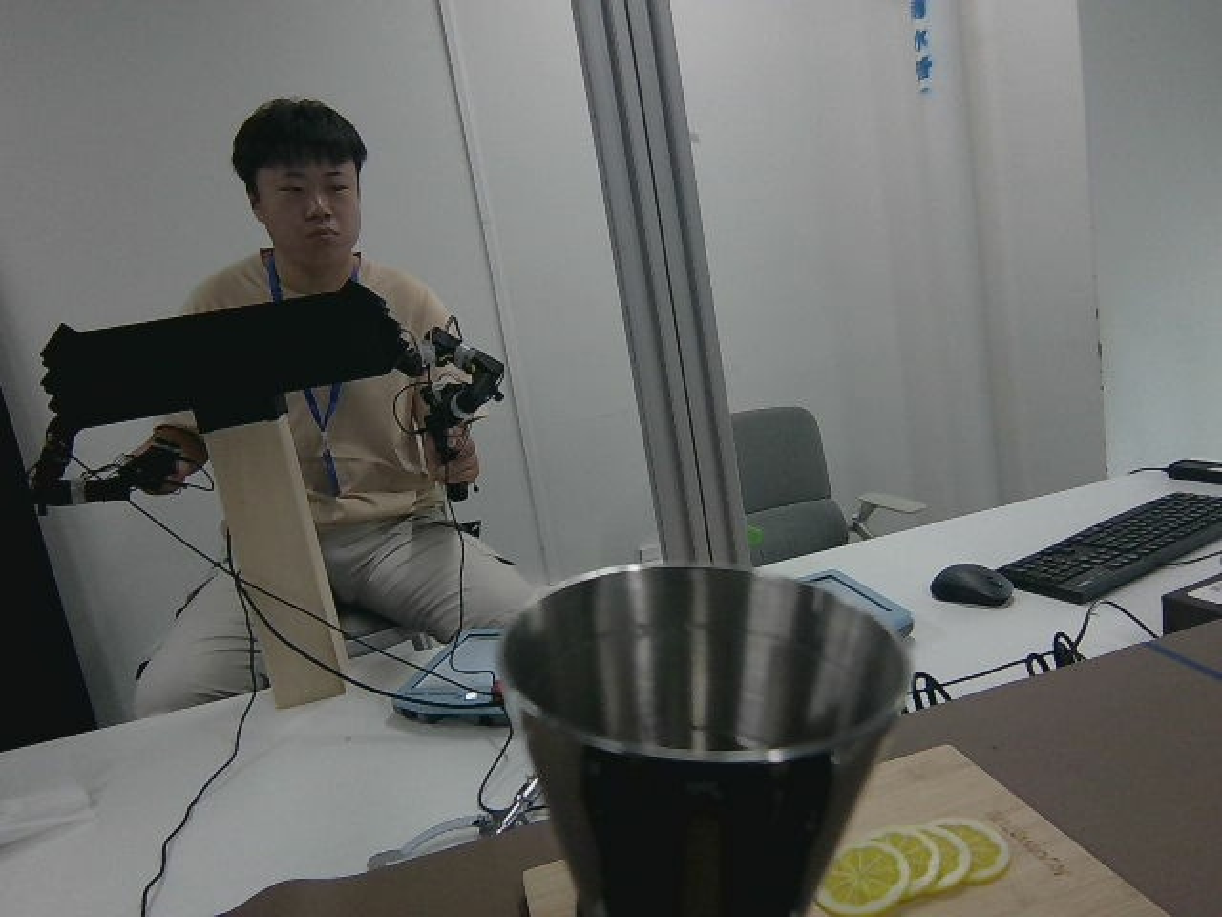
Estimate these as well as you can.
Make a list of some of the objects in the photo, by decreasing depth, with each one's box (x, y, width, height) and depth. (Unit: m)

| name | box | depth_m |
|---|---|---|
| gray office chair | [731, 407, 195, 158] | 2.197 |
| black keyboard | [999, 493, 223, 111] | 1.213 |
| black computer mouse | [930, 564, 84, 42] | 1.198 |
| white tissue | [0, 785, 94, 61] | 1.000 |
| lemon slice | [920, 823, 52, 69] | 0.537 |
| lemon slice | [932, 818, 78, 67] | 0.535 |
| lemon slice | [869, 825, 72, 75] | 0.534 |
| lemon slice | [815, 841, 96, 76] | 0.529 |
| wooden cutting board | [523, 745, 644, 172] | 0.517 |

